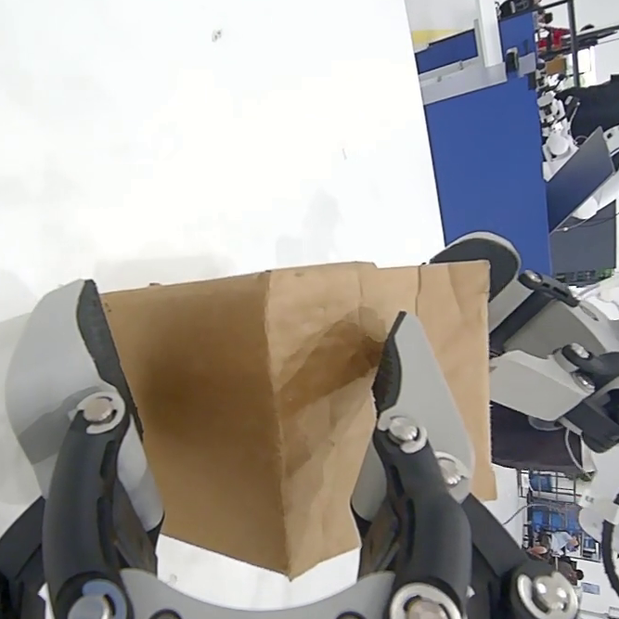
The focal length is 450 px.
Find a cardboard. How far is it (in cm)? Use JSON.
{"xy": [236, 398], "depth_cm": 11.4}
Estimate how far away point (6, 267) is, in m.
0.14
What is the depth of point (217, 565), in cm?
21.3
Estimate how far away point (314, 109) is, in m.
0.32
